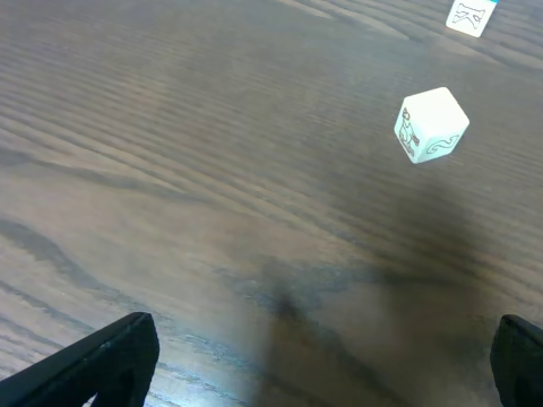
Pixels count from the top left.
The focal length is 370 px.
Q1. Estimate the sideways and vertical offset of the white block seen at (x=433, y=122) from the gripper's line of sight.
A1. right 2.5 inches; up 0.9 inches

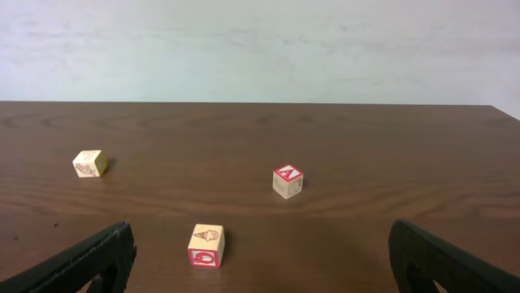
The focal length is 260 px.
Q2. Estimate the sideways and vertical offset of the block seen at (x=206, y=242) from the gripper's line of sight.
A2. left 2.0 inches; down 4.8 inches

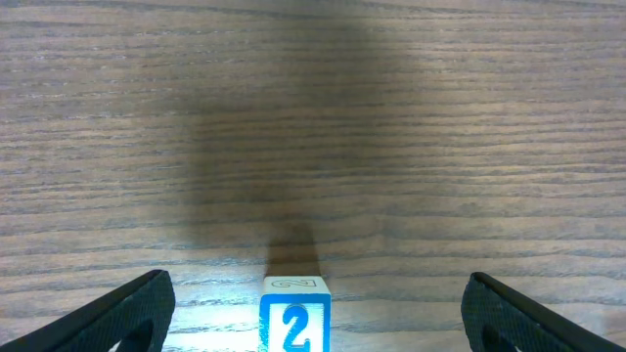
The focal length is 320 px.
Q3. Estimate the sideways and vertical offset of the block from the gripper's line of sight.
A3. left 0.3 inches; down 1.4 inches

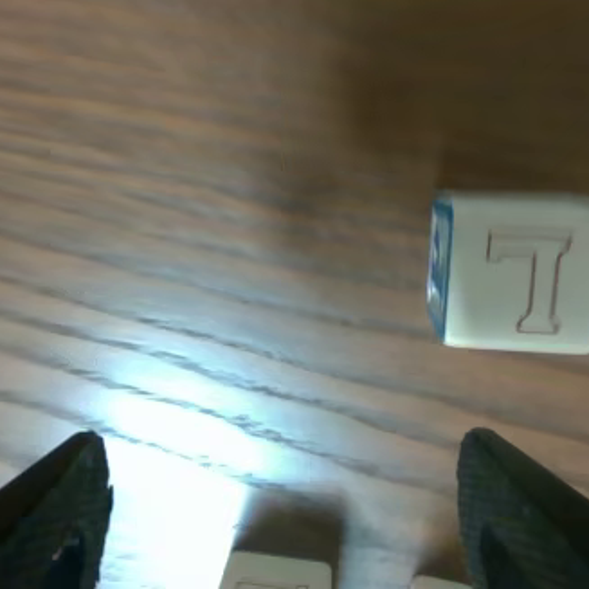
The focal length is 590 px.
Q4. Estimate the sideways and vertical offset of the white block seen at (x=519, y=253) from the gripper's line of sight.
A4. right 1.9 inches; up 1.0 inches

